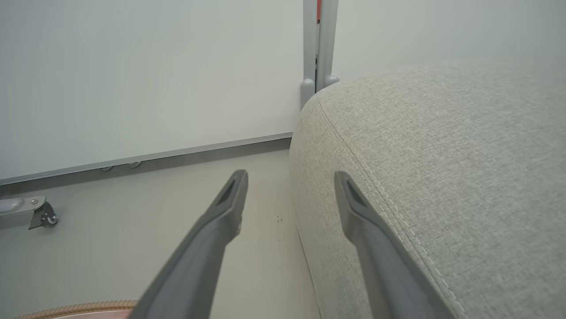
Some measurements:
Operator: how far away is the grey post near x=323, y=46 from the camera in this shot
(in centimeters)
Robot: I'd estimate 53.2 cm.
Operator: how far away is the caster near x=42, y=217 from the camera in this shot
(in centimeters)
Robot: I'd estimate 51.6 cm.
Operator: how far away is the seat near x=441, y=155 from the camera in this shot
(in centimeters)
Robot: I'd estimate 17.0 cm.
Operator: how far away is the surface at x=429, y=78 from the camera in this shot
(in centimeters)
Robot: I'd estimate 25.9 cm.
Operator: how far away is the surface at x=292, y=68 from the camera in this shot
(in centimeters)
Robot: I'd estimate 55.1 cm.
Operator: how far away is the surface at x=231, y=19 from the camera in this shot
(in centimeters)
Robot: I'd estimate 45.9 cm.
